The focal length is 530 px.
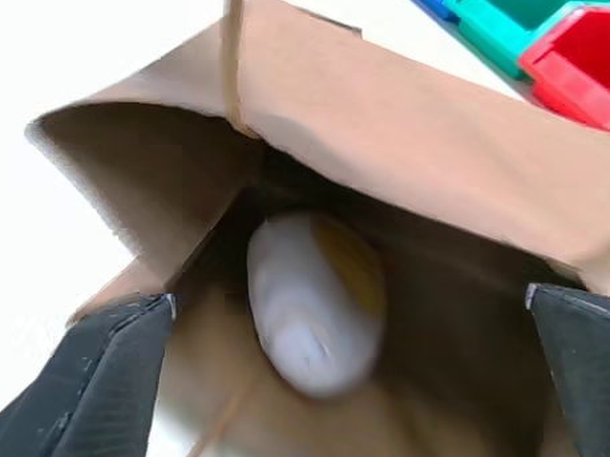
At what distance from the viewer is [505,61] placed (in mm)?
513

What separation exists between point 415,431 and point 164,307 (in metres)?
0.143

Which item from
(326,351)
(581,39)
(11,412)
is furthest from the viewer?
(581,39)

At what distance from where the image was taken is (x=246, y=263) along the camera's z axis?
237mm

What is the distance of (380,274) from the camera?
22.3 cm

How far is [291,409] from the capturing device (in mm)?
200

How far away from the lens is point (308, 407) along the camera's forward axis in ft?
0.662

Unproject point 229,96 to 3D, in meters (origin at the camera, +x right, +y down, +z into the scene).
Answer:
(-0.019, -0.034, 0.137)

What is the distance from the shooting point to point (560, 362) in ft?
0.300

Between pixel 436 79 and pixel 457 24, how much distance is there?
0.439m

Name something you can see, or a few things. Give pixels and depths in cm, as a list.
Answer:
- white egg toy [312, 294]: 20.0 cm

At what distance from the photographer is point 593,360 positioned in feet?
0.264

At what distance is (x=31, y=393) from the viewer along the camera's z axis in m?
0.063

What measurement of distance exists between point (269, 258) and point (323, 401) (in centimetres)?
6.1

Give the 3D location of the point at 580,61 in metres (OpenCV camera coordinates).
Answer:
(0.267, -0.162, 0.511)

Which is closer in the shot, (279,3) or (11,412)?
(11,412)

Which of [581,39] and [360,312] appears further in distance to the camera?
[581,39]
